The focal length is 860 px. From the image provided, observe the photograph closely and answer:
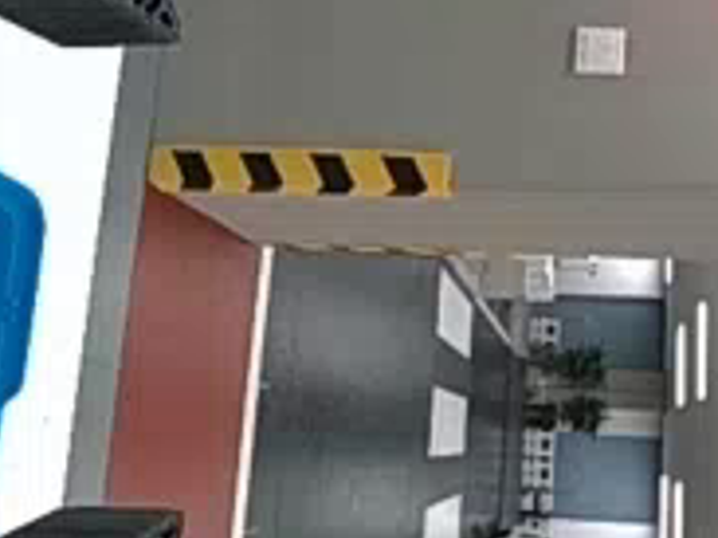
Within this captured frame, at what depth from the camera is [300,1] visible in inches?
90.59

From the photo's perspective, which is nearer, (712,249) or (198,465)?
(712,249)

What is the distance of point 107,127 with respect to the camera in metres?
0.74

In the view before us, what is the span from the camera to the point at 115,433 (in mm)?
2386

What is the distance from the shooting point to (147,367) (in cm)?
253.4

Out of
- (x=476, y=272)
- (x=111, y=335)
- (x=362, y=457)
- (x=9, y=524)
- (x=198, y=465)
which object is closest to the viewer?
(x=9, y=524)

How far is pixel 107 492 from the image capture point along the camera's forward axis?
235.3 centimetres

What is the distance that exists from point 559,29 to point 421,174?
507 millimetres

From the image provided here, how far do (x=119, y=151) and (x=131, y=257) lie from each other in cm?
27.5

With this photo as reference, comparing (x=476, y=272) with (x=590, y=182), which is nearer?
(x=590, y=182)

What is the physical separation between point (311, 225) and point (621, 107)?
103.9 centimetres

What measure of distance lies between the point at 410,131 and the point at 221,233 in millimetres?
1010

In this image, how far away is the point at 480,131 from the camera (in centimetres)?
209.6

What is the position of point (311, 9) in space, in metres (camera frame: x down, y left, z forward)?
(-0.682, 0.116, 2.286)

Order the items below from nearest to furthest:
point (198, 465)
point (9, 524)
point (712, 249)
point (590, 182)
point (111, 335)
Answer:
point (9, 524), point (590, 182), point (111, 335), point (712, 249), point (198, 465)

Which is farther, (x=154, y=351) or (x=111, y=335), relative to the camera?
(x=154, y=351)

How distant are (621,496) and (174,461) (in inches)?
423.54

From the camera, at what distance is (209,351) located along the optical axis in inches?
114.60

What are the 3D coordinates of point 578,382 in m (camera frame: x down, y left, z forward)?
(1.725, -3.328, 12.564)

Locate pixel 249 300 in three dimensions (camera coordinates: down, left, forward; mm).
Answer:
(115, 387, 3207)

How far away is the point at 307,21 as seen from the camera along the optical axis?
228.1 cm

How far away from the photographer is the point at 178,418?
271.3 cm

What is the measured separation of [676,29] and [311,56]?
36.71 inches
